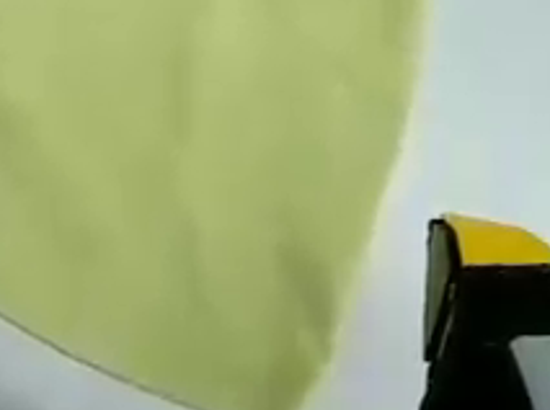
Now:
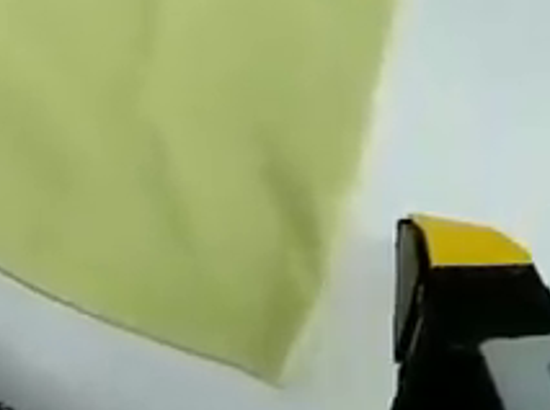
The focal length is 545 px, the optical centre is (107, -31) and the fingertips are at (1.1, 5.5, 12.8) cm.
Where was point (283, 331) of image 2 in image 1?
[290, 397]
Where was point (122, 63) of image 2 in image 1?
[150, 140]
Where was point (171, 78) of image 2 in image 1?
[198, 164]
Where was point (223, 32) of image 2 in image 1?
[249, 121]
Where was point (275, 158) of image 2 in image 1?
[292, 237]
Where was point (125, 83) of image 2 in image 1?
[152, 162]
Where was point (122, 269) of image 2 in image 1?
[136, 327]
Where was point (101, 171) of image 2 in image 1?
[125, 247]
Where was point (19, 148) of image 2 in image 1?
[44, 220]
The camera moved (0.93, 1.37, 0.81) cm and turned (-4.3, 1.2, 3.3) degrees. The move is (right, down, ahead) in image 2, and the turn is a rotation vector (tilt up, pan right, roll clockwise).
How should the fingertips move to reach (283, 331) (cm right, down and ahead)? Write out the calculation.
Same point in image 1: (290, 397)
Lens distortion: too large to triangulate
Depth ≈ 12.0 cm
Right of the camera ≈ 4.9 cm
Down from the camera ≈ 10.0 cm
Offset = (right, down, depth) − fingertips = (4.9, 10.0, 12.0) − (1.1, 5.5, 12.8) = (3.8, 4.5, -0.8) cm
Would closing now pinch that exact spot? no
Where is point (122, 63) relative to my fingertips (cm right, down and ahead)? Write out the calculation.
Same point in image 1: (150, 140)
Lens distortion: too large to triangulate
Depth ≈ 18.5 cm
Right of the camera = (x − centre x) × depth ÷ focal length = (122 − 107) × 18.5 ÷ 545 = 0.5 cm
Down from the camera = (y − centre y) × depth ÷ focal length = (63 − (-31)) × 18.5 ÷ 545 = 3.2 cm
Offset = (right, down, depth) − fingertips = (0.5, 3.2, 18.5) − (1.1, 5.5, 12.8) = (-0.6, -2.3, 5.7) cm
Would closing now pinch that exact spot? no
